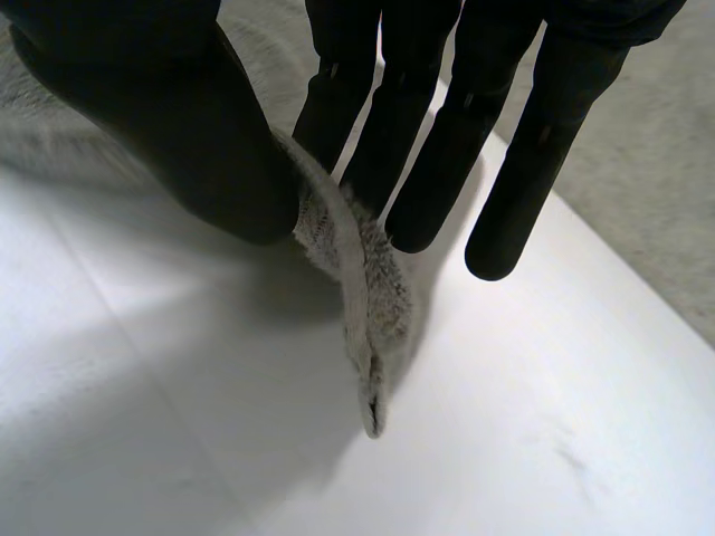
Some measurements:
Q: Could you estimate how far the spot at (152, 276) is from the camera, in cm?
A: 17.0 cm
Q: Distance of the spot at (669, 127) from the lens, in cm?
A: 48.7 cm
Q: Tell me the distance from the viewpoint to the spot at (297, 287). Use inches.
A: 8.2 in
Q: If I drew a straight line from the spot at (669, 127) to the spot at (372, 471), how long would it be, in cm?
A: 52.4 cm
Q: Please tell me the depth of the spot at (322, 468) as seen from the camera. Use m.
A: 0.160 m
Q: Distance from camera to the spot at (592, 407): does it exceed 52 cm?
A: No
